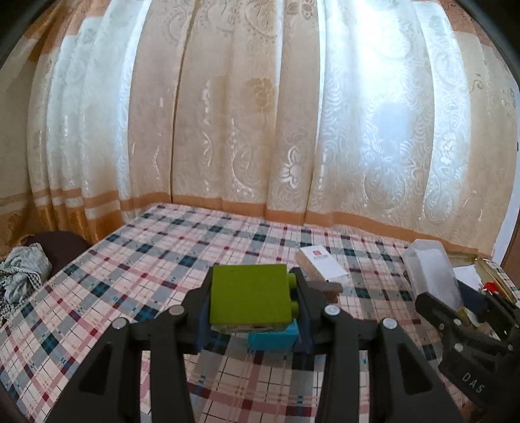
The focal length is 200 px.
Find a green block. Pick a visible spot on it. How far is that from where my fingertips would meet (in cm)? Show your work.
Where the fingertips would meet: at (253, 274), depth ≈ 13.1 cm
Green block: at (250, 295), depth ≈ 8.9 cm
Forward = object depth - fingertip depth = 8.9 - 13.1 = -4.2 cm
Right of the fingertips ≈ -0.2 cm
Down from the fingertips ≈ -0.1 cm
Straight-line distance = √(forward² + right² + down²) = √((-4.2)² + (-0.2)² + (-0.1)²) = 4.2 cm
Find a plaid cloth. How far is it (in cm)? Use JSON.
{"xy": [141, 270], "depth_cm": 23.9}
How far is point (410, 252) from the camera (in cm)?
13.8
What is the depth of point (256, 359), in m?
0.150
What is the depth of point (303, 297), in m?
0.084
